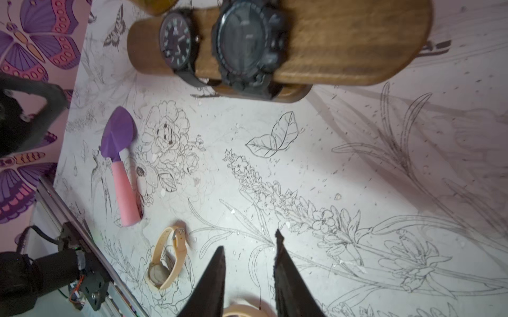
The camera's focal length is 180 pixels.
Is the purple-bladed trowel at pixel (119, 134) left or right of the gripper, and by how much? Give it in m. Format: JSON Count right as positive.
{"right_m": -0.229}
The watch at pixel (251, 28) relative to the end effector axis, up/down, as seen from the wrist camera? Give it in m. Format: JSON Use signs: + is down.
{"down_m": -0.104}
